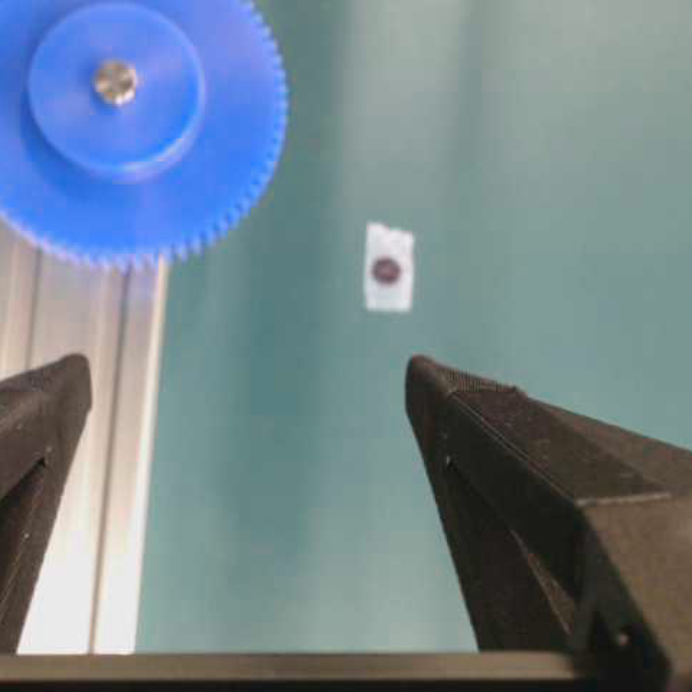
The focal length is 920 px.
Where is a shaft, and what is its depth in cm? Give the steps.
Location: (113, 81)
Endpoints: (96, 72), (136, 92)
Apparent span = √((136 - 96)² + (92 - 72)²) = 45 px
True span ≈ 1.2 cm
Distance = focal length · true span / apparent span = 920 · 1.2 / 45 = 24.5 cm
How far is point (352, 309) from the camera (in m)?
0.326
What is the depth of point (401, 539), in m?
0.314
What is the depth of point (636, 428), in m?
0.328
